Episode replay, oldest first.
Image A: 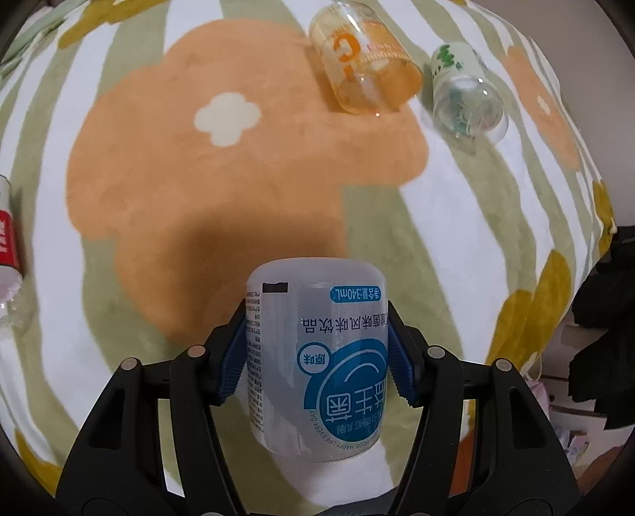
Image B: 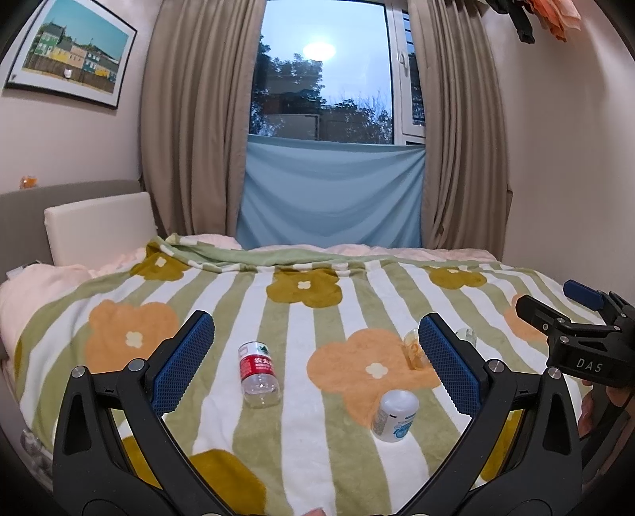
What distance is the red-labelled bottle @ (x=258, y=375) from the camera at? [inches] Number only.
14.0
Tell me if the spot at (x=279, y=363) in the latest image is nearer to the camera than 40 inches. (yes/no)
Yes
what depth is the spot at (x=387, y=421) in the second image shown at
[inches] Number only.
10.7
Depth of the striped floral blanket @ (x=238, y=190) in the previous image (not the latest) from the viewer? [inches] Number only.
4.9
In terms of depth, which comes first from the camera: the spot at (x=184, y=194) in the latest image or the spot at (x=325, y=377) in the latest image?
spot at (x=325, y=377) in the latest image
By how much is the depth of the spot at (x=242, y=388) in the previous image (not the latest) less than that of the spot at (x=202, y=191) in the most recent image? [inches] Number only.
36.2
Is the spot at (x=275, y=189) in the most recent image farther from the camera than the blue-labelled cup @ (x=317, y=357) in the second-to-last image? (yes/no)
Yes
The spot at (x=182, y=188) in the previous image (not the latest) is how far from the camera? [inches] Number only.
4.7
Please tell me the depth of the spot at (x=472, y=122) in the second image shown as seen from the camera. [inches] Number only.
42.2
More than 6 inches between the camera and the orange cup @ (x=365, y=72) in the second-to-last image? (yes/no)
No
